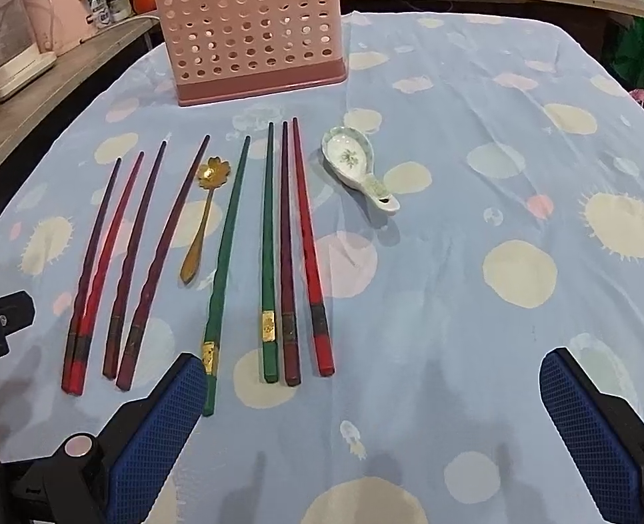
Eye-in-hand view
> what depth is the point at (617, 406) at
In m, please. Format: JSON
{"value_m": 0.073}
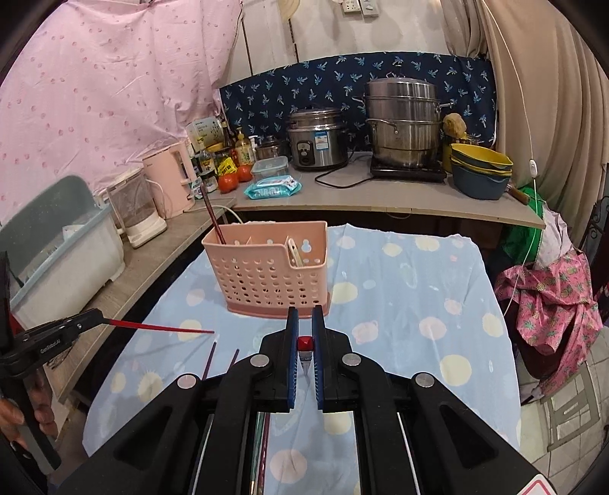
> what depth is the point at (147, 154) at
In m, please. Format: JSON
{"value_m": 0.753}
